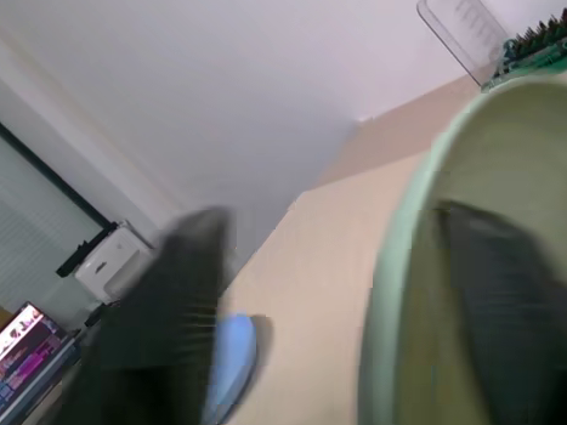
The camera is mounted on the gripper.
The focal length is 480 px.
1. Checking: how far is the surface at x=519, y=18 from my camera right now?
65.2 cm
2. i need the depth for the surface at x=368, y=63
83.2 cm
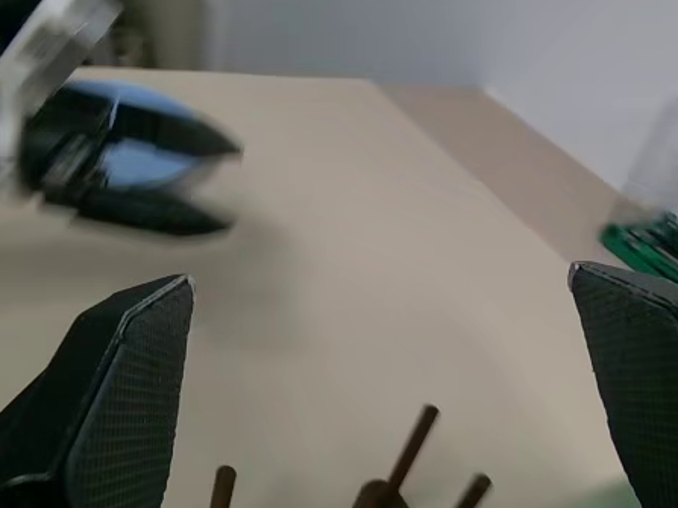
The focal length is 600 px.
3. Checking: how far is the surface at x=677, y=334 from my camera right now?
7.3 cm
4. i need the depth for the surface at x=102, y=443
6.4 cm
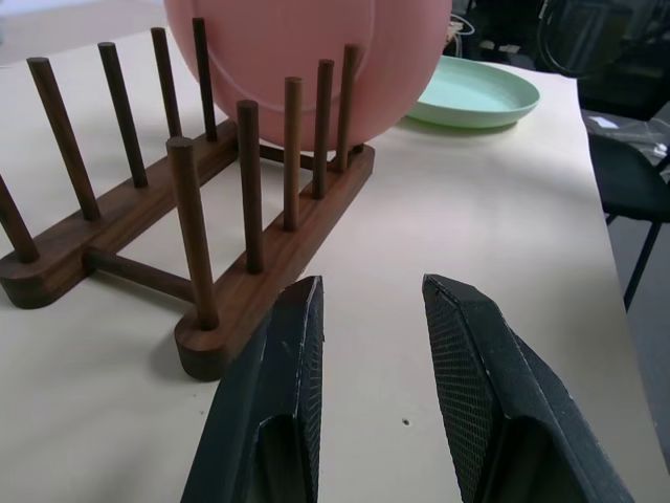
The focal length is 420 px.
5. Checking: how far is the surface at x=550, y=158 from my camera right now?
37.7 cm
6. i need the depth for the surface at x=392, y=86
25.0 cm
